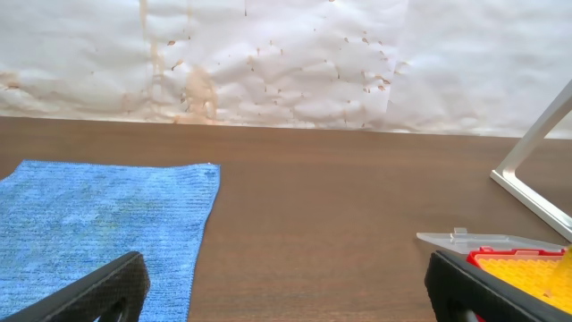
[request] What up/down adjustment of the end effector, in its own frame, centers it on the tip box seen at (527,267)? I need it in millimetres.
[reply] down: 133
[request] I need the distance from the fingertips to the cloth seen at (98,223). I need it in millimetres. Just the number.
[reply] 324
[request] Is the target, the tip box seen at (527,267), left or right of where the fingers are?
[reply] right
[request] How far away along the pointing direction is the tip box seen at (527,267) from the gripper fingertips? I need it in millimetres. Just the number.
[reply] 140
